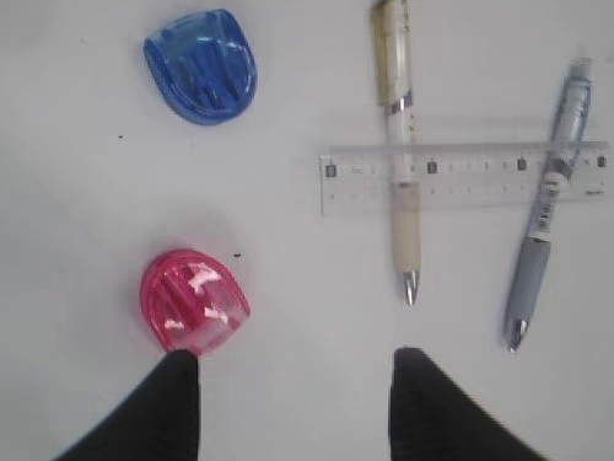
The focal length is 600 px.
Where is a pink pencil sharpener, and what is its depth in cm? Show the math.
Location: (195, 301)
Edges: (160, 254), (219, 344)
Apparent size = sqrt((219 - 160)^2 + (344 - 254)^2) = 108 px
Physical size: about 4.2 cm
Distance = focal length * physical size / apparent size = 600 * 4.2 / 108 = 23.3 cm
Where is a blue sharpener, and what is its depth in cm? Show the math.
Location: (202, 65)
Edges: (179, 17), (230, 119)
Apparent size = sqrt((230 - 179)^2 + (119 - 17)^2) = 114 px
Physical size: about 4.2 cm
Distance = focal length * physical size / apparent size = 600 * 4.2 / 114 = 22.1 cm
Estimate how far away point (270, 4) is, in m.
0.250
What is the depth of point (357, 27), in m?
0.264
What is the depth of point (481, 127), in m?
0.290
